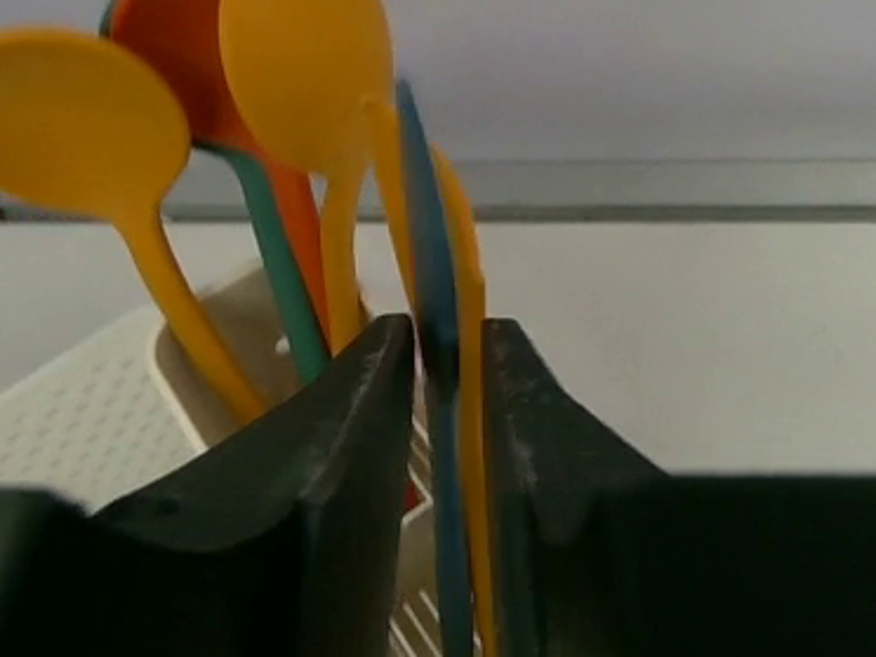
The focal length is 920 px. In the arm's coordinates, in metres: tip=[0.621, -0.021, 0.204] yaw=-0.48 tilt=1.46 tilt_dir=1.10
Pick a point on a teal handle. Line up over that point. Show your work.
Teal handle: pixel (281, 269)
Spot straight below the gripper: (508, 576)
Error right in the image ≈ -0.036 m
Error up in the image ≈ 0.026 m
Image right, in the arm's axes = (cos(yaw), sin(yaw)) = (cos(-0.48), sin(-0.48)) = (0.887, -0.462)
Image up, in the arm's axes = (-sin(yaw), cos(yaw)) = (0.462, 0.887)
Move = error right × image right + error up × image up = -0.036 × (0.887, -0.462) + 0.026 × (0.462, 0.887) = (-0.020, 0.040) m
Goal = tip + move = (0.621, -0.021) + (-0.020, 0.040) = (0.601, 0.019) m
Length of the move = √((-0.020)² + 0.040²) = 0.045 m
Lined up already (within 0.02 m)? 0.045 ≥ 0.02, so no
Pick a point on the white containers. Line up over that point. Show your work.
White containers: pixel (67, 408)
Spot straight below the gripper: (508, 576)
Error right in the image ≈ -0.112 m
Error up in the image ≈ 0.025 m
Image right, in the arm's axes = (cos(yaw), sin(yaw)) = (cos(-0.48), sin(-0.48)) = (0.887, -0.462)
Image up, in the arm's axes = (-sin(yaw), cos(yaw)) = (0.462, 0.887)
Move = error right × image right + error up × image up = -0.112 × (0.887, -0.462) + 0.025 × (0.462, 0.887) = (-0.088, 0.074) m
Goal = tip + move = (0.621, -0.021) + (-0.088, 0.074) = (0.533, 0.053) m
Length of the move = √((-0.088)² + 0.074²) = 0.115 m
Lined up already (within 0.02 m)? 0.115 ≥ 0.02, so no
